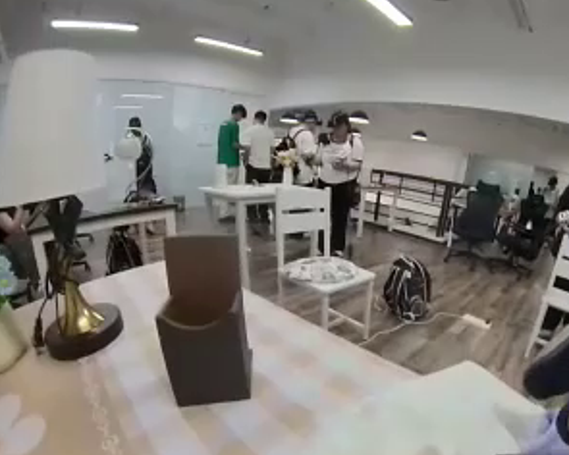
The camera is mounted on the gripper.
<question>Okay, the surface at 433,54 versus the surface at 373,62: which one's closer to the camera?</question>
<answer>surface at 433,54</answer>
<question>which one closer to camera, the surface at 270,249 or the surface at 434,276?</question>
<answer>surface at 434,276</answer>
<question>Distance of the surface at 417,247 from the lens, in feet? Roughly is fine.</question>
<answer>12</answer>
